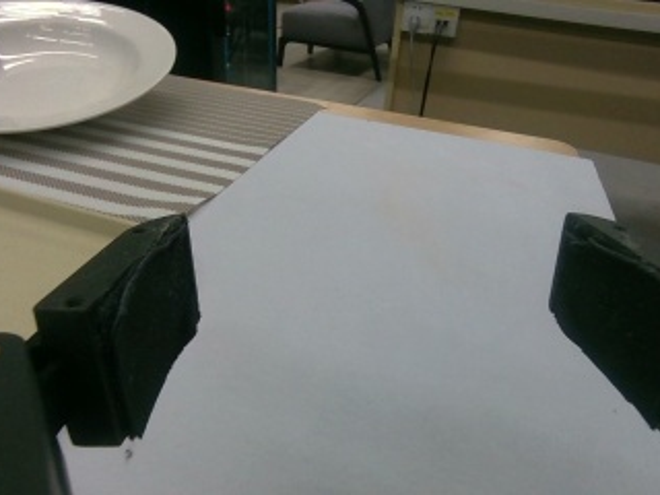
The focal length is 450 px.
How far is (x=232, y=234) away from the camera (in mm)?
250

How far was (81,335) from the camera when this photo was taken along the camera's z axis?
6.5 cm

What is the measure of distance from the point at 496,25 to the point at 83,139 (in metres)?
1.296

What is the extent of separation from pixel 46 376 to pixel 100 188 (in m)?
0.248

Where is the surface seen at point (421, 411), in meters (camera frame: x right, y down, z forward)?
(0.033, 0.059, 0.161)

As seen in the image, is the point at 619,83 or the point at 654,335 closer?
the point at 654,335

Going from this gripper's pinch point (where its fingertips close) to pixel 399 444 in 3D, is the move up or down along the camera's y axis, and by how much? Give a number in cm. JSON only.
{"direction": "down", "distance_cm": 6.0}

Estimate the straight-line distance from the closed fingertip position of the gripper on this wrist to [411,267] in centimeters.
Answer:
12.6

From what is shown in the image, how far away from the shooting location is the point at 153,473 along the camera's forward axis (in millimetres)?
138

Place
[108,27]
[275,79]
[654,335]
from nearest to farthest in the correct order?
[654,335], [108,27], [275,79]

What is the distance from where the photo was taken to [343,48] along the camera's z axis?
3.120 metres

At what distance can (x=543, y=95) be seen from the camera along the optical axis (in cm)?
133.5

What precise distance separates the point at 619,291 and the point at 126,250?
8.9cm

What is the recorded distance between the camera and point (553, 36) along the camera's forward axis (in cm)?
125.0

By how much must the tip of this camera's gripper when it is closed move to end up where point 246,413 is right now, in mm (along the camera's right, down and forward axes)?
(-41, 52, 45)

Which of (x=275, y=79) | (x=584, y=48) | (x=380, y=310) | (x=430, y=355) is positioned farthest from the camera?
(x=275, y=79)

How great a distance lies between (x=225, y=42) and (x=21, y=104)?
51.10 inches

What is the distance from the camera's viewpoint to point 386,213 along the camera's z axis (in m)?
0.278

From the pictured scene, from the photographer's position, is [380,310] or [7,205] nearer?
[380,310]

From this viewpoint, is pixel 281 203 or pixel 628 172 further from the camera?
pixel 628 172

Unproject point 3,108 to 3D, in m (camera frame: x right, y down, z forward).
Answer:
(-0.263, -0.112, 0.365)

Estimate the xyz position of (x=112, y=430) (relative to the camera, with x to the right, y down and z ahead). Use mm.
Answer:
(-34, 29, 71)

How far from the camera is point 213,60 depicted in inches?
59.85

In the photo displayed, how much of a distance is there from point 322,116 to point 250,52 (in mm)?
1553

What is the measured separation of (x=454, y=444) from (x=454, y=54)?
1429mm

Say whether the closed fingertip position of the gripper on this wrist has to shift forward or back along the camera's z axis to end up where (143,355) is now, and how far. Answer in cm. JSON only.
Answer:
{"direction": "back", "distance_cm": 3.5}

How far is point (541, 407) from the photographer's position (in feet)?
0.540
